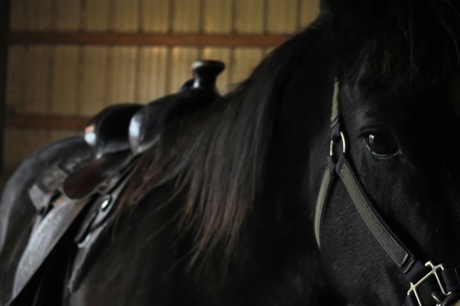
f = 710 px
Estimate the leather strap at (374, 218)'s real width, not how big it looks in the image.
[A] 4.5 centimetres [B] 2.6 centimetres [C] 1.5 centimetres [D] 7.8 centimetres
[B]
Roughly how long would you say the leather strap at (374, 218) is?
[A] 6.0 centimetres [B] 21.0 centimetres [C] 11.2 centimetres [D] 39.4 centimetres
[B]
